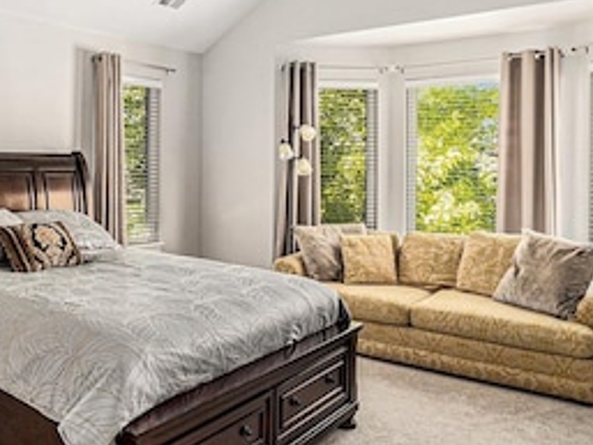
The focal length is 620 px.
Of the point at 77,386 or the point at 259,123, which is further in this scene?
the point at 259,123

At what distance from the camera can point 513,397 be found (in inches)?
171

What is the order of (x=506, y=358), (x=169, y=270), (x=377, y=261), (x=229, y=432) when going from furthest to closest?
(x=377, y=261), (x=506, y=358), (x=169, y=270), (x=229, y=432)

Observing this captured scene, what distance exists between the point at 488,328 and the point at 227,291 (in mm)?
2067

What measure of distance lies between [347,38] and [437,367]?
297 centimetres

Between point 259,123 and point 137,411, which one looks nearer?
point 137,411

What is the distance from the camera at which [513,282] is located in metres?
4.77

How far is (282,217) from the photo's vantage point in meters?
6.14

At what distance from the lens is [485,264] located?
5.11 meters

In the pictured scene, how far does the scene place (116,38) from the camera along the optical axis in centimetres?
541

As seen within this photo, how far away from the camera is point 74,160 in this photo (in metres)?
4.87

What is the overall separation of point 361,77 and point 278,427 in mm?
4173

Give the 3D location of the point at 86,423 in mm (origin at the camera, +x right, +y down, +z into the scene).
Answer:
(-754, 710, 2159)

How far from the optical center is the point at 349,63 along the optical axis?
6.32 meters

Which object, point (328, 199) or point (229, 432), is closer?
point (229, 432)

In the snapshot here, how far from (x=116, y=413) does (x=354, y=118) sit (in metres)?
4.76

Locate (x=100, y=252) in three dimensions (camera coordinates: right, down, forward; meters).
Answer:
(-1.30, 0.20, 3.93)

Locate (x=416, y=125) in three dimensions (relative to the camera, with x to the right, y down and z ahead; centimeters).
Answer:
(109, -97, 632)

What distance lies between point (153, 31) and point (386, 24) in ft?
6.83

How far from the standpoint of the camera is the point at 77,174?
16.0 ft

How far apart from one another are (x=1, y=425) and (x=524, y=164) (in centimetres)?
454

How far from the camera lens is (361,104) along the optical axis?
6410 millimetres

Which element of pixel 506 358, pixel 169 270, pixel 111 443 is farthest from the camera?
pixel 506 358
